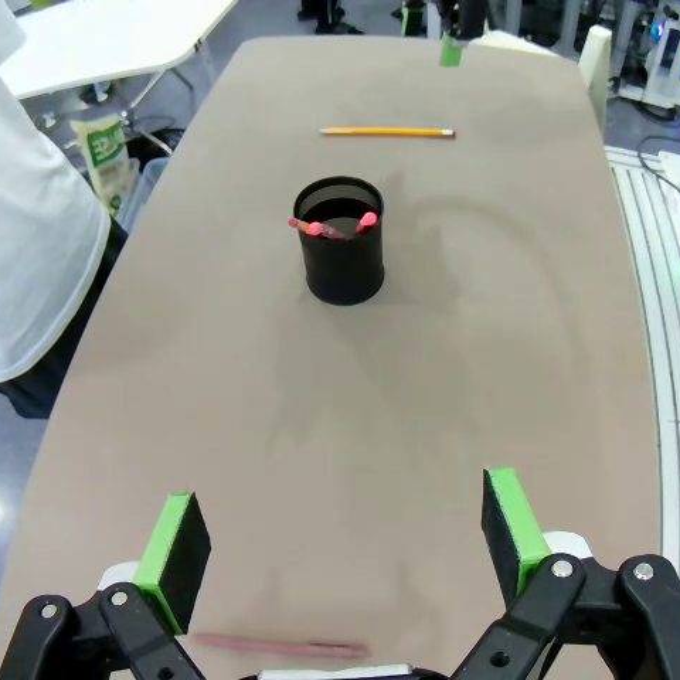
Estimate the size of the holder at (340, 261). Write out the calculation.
Actual span ~ 12.6 cm
Edges: (335, 177), (338, 305)
Span in the image = sqrt((338 - 335)**2 + (305 - 177)**2) = 128 px
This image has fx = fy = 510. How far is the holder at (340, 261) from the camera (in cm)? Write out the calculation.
Depth = focal length * actual span / span in the image = 510 * 12.6 / 128 = 50.2 cm
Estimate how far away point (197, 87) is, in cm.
225.4
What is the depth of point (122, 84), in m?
2.355
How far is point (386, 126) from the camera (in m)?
0.658
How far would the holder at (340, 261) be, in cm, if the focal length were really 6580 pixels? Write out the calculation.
Depth = focal length * actual span / span in the image = 6580 * 12.6 / 128 = 647.7 cm
